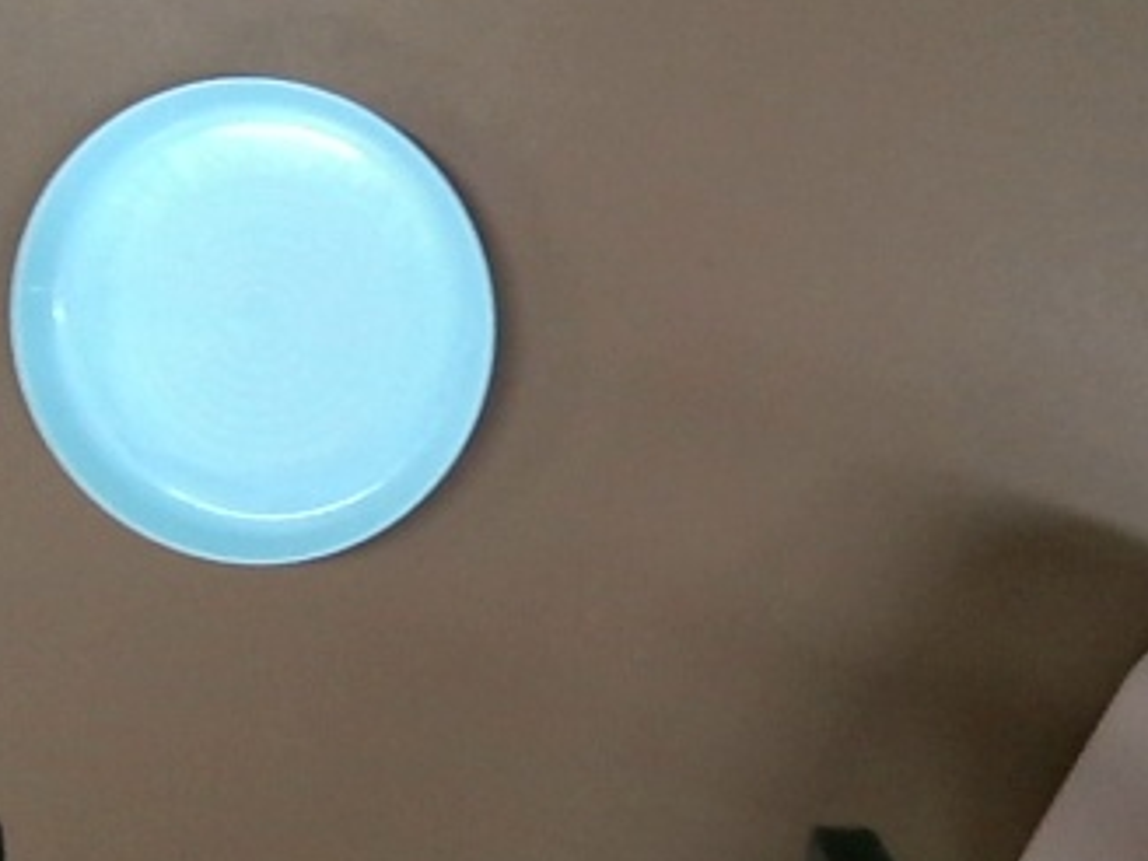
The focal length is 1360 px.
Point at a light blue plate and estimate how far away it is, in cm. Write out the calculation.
Pixel: (250, 271)
Edges: (252, 78), (252, 561)
Apparent size = 561 - 78 = 483 px
Real size ≈ 18.5 cm
Distance from the camera = focal length * real size / apparent size = 1360 * 18.5 / 483 = 52.1 cm
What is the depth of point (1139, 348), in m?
0.512
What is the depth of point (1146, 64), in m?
0.498
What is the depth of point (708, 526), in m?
0.533
